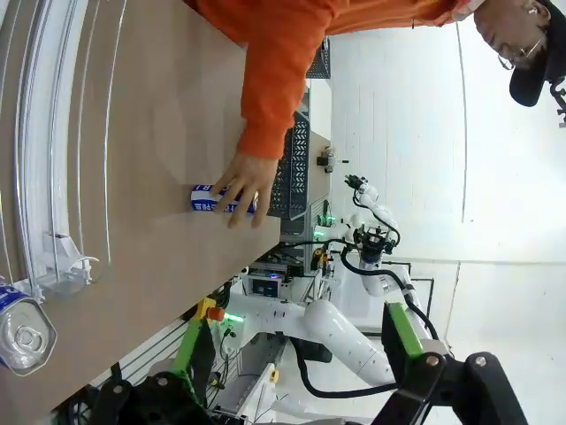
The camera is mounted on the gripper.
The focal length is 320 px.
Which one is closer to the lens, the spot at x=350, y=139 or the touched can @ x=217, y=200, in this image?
touched can @ x=217, y=200
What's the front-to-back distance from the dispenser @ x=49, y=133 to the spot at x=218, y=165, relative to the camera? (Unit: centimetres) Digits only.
42
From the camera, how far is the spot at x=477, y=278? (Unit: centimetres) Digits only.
394
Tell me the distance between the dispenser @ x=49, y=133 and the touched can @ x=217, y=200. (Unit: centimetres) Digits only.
34
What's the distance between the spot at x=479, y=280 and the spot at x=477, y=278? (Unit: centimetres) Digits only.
5
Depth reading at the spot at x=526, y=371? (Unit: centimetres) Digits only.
344
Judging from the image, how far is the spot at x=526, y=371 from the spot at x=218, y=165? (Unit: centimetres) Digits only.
507
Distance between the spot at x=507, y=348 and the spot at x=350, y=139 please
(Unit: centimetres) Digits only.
394
